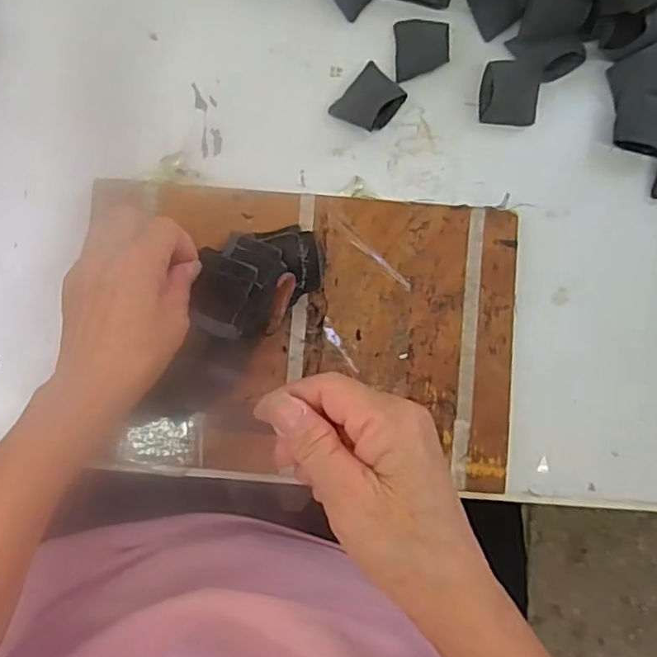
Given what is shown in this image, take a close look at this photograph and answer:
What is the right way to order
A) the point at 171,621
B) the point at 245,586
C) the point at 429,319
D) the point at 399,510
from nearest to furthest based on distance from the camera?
1. the point at 399,510
2. the point at 171,621
3. the point at 245,586
4. the point at 429,319

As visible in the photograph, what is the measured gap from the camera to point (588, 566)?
122.2cm

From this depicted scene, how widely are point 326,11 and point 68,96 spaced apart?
0.18m

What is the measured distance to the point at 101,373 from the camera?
299 millimetres

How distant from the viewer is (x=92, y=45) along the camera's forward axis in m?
0.38

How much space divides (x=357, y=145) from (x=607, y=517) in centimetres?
105.6

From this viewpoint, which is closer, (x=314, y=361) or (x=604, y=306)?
(x=314, y=361)

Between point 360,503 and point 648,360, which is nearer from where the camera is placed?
point 360,503

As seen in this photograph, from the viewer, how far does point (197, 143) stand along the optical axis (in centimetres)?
39.0

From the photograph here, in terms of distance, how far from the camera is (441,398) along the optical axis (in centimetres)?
39.9

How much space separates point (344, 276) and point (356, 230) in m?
0.03

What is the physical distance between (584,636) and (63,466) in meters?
1.20

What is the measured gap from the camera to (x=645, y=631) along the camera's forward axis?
1234 mm

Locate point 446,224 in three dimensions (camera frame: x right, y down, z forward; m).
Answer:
(0.074, -0.067, 0.402)

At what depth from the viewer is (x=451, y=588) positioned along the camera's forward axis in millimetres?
243

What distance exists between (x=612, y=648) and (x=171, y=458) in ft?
3.76

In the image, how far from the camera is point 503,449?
1.321 feet

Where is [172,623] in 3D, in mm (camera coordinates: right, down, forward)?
(-84, 156, 326)

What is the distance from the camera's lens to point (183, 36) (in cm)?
39.1

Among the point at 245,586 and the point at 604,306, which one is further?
the point at 604,306

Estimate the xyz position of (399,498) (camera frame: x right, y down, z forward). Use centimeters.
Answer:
(2.6, 6.4, 24.6)

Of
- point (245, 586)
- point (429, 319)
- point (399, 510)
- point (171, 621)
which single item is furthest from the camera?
point (429, 319)

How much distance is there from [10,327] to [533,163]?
0.36 m
